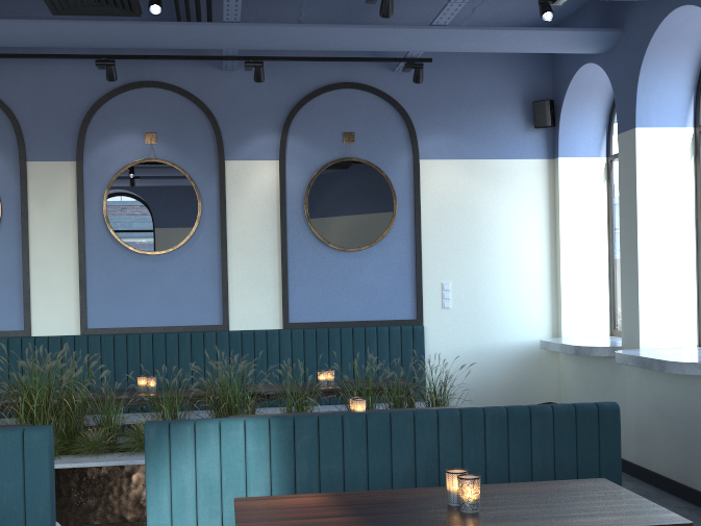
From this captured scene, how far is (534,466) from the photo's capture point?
4255mm

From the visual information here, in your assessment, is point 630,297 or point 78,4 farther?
point 630,297

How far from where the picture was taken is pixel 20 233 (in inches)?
318

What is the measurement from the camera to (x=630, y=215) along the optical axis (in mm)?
7159

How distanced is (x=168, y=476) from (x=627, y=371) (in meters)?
4.38

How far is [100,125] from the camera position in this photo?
819 cm

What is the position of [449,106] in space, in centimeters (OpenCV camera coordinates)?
(92, -145, 864)

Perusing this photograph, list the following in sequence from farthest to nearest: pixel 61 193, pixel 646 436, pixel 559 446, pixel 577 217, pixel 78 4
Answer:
pixel 577 217
pixel 61 193
pixel 646 436
pixel 78 4
pixel 559 446

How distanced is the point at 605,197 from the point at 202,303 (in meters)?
3.88

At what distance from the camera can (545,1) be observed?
6237 millimetres

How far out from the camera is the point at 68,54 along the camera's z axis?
764 cm

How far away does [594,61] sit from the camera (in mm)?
7814

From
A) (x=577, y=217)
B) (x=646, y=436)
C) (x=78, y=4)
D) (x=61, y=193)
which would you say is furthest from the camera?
(x=577, y=217)

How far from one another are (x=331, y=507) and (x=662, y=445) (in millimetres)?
4188

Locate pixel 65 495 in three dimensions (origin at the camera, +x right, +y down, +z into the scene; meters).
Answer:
(-1.77, 1.44, 5.68)

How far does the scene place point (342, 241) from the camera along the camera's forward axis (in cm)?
845

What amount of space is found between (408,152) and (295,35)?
197cm

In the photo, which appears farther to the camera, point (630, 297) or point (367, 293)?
point (367, 293)

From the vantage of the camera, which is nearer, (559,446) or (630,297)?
(559,446)

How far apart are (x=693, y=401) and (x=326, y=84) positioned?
4249 millimetres

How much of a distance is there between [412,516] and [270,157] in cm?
569

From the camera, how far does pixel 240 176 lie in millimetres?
8350

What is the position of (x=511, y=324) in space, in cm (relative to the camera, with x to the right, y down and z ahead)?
(152, 58, 867)
